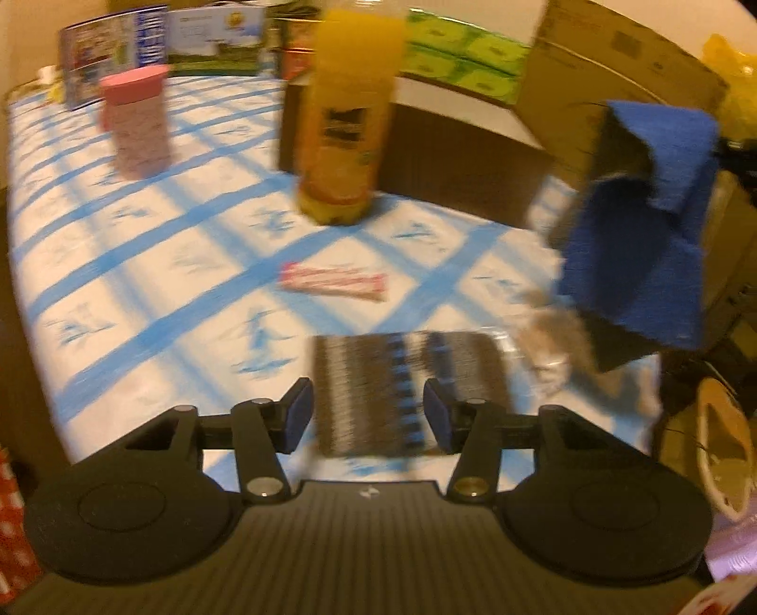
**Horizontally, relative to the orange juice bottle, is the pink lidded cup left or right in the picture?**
Left.

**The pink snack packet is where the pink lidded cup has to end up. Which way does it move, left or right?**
Right.

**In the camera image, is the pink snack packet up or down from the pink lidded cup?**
Down.

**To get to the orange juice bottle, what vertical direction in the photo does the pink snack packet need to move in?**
Up.

